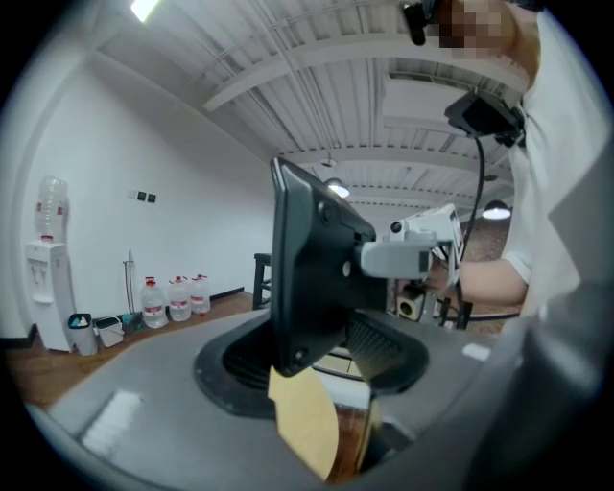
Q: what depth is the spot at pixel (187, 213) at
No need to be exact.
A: 149 cm
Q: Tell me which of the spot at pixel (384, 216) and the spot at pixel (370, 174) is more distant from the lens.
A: The spot at pixel (384, 216)
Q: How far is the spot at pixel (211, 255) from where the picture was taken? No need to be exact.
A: 190 cm
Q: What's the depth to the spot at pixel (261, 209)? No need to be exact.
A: 285 cm
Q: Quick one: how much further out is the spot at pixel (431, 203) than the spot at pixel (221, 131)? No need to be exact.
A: 215 cm
